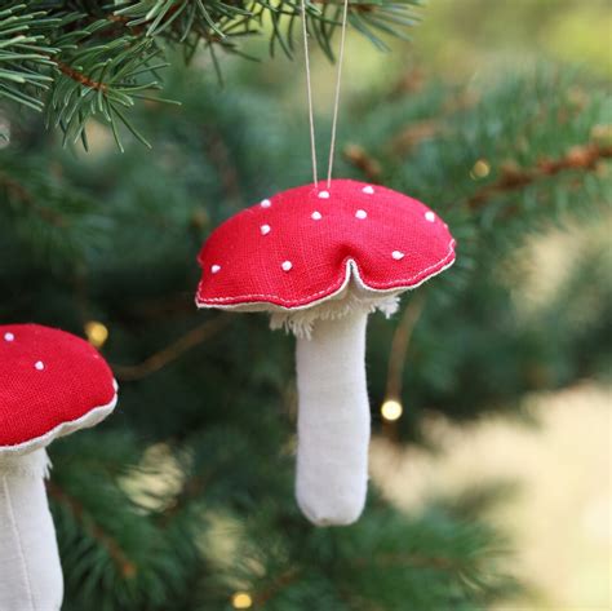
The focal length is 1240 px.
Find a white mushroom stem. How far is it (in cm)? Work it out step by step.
Pixel: (332, 420)
Opposite edges: (329, 523), (335, 319)
Size in the image = sqrt((335 - 329)^2 + (523 - 319)^2) = 204 px
Physical size: about 6.3 cm
Depth = focal length * physical size / size in the image = 1240 * 6.3 / 204 = 38.3 cm
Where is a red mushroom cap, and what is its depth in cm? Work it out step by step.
Pixel: (320, 247)
Opposite edges: (202, 268), (447, 229)
Size in the image = sqrt((447 - 202)^2 + (268 - 229)^2) = 248 px
Physical size: about 7.1 cm
Depth = focal length * physical size / size in the image = 1240 * 7.1 / 248 = 35.5 cm
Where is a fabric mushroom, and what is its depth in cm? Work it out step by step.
Pixel: (326, 309)
Opposite edges: (320, 185), (328, 523)
Size in the image = sqrt((328 - 320)^2 + (523 - 185)^2) = 338 px
Physical size: about 9.8 cm
Depth = focal length * physical size / size in the image = 1240 * 9.8 / 338 = 36.0 cm
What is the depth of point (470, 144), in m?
0.475
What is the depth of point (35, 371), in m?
0.344
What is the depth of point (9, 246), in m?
0.513
